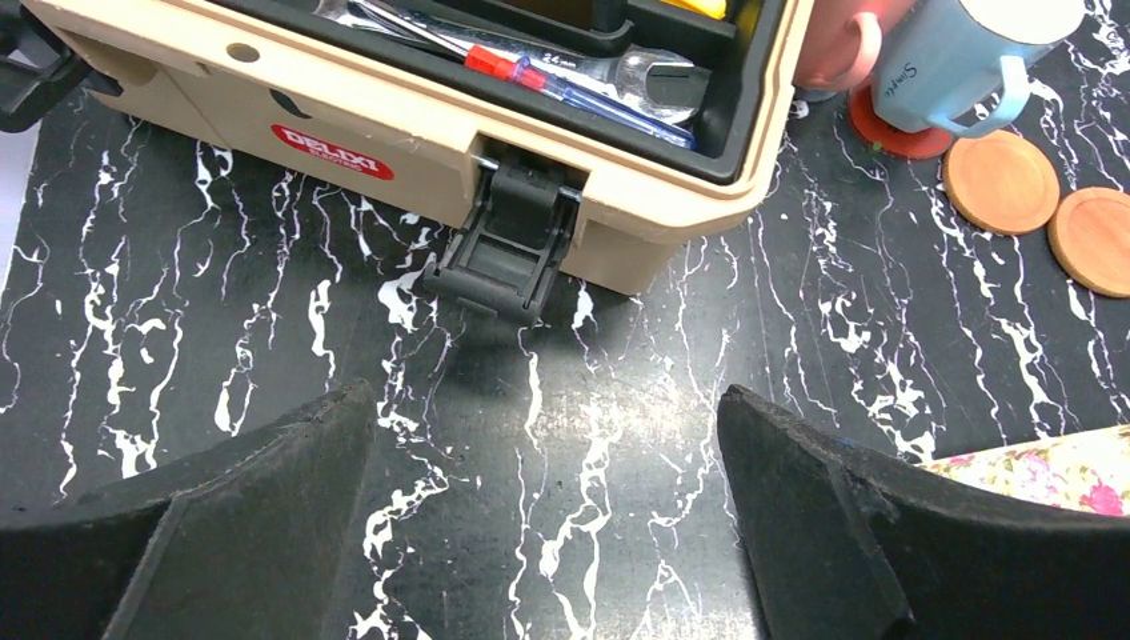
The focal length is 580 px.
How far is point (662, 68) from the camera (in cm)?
29.5
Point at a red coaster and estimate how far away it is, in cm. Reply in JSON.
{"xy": [924, 146], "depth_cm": 45.1}
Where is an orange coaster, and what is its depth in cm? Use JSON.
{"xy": [1089, 227], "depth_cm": 43.5}
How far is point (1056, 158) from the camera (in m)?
0.459
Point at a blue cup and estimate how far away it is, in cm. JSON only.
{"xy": [962, 50], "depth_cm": 36.2}
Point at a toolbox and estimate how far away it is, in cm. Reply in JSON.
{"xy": [570, 194], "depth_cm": 24.6}
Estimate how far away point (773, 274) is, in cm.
41.5
